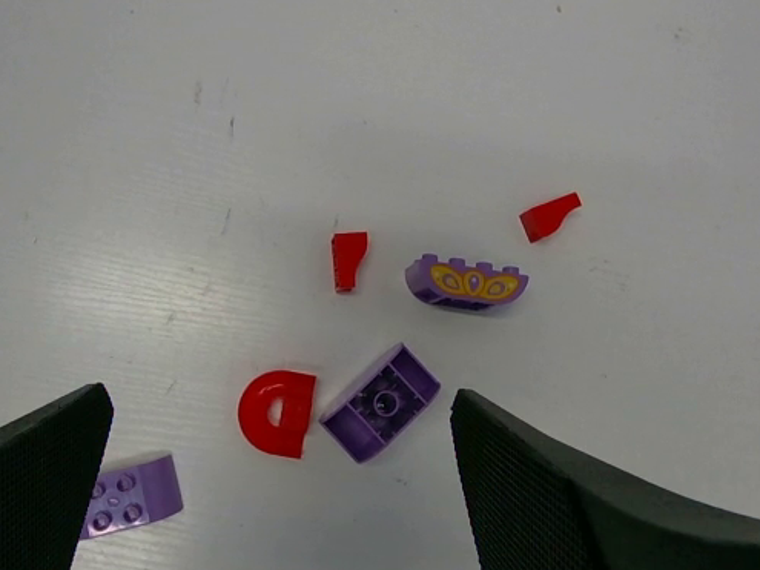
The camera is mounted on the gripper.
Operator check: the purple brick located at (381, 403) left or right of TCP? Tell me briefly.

Right for the purple brick located at (381, 403).

